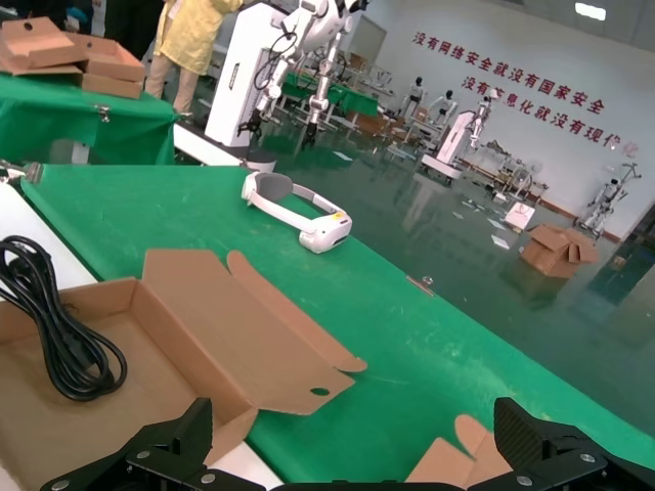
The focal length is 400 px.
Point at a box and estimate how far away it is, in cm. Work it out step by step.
Position in the image: (556, 251)
Edge pixels: (527, 245), (597, 261)
Span in pixels = √((597 - 527)² + (261 - 245)²) = 72 px
True span ≈ 58.0 cm
Distance from the camera = focal length × true span / span in pixels = 400 × 58.0 / 72 = 322.2 cm
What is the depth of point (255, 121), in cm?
241.8
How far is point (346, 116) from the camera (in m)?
6.238
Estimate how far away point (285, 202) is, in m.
0.965
